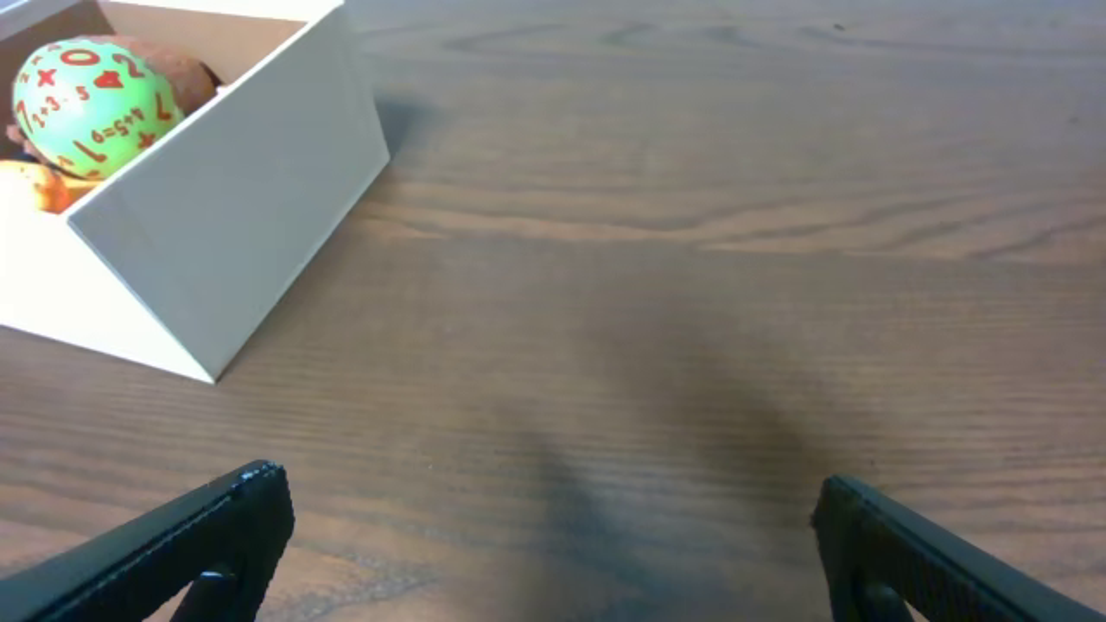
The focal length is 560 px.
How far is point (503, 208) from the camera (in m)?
0.337
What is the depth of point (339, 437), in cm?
24.2
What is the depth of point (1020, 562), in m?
0.200
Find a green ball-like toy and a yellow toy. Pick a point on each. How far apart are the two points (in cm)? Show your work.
Green ball-like toy: pixel (94, 104), depth ≈ 24.9 cm
Yellow toy: pixel (37, 189), depth ≈ 23.3 cm
Difference in the image plane ≈ 4.3 cm
Depth difference = 24.9 - 23.3 = 1.6 cm
Total distance = sqrt(difference in the image plane^2 + depth difference^2) = sqrt(4.3^2 + 1.6^2) = 4.6 cm
